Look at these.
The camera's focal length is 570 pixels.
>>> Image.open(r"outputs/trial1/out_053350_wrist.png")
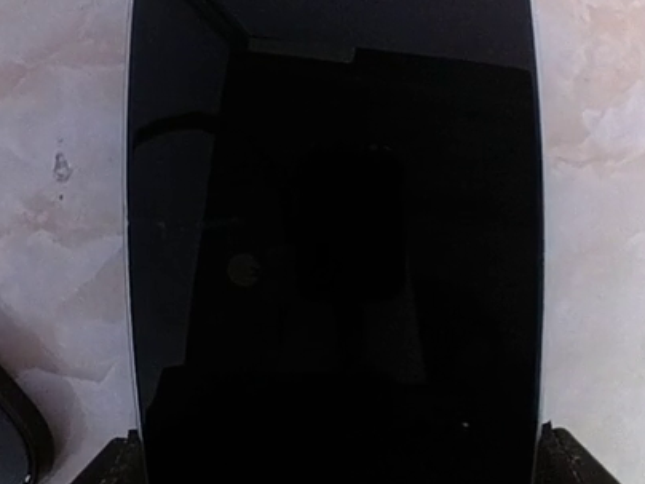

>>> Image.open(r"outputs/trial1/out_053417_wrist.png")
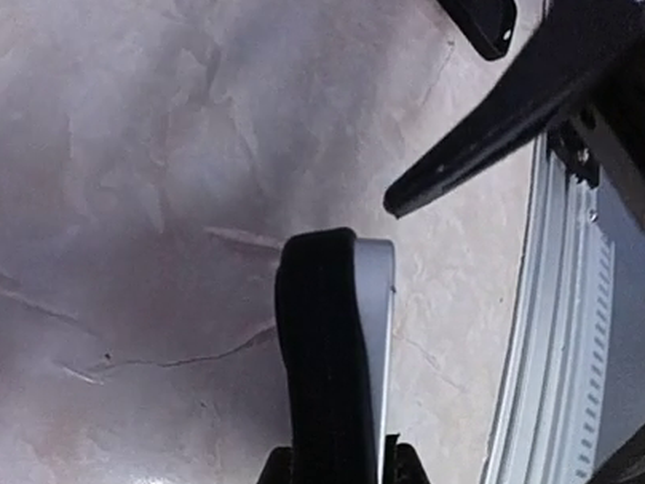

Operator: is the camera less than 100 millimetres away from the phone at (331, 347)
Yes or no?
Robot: Yes
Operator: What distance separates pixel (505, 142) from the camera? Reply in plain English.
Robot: Pixel (505, 142) is at a depth of 135 millimetres.
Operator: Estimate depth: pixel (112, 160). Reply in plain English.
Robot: Along the camera's viewing axis, pixel (112, 160) is 174 millimetres out.
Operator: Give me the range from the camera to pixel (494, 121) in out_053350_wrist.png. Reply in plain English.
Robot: Along the camera's viewing axis, pixel (494, 121) in out_053350_wrist.png is 87 millimetres out.
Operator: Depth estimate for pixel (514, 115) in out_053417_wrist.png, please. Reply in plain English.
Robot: The camera is separated from pixel (514, 115) in out_053417_wrist.png by 130 millimetres.
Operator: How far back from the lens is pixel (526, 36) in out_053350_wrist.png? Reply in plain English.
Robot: Pixel (526, 36) in out_053350_wrist.png is at a depth of 86 millimetres.
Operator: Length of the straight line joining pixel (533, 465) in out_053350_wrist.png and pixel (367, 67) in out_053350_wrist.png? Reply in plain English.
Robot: Pixel (367, 67) in out_053350_wrist.png lies at a distance from pixel (533, 465) in out_053350_wrist.png of about 78 millimetres.
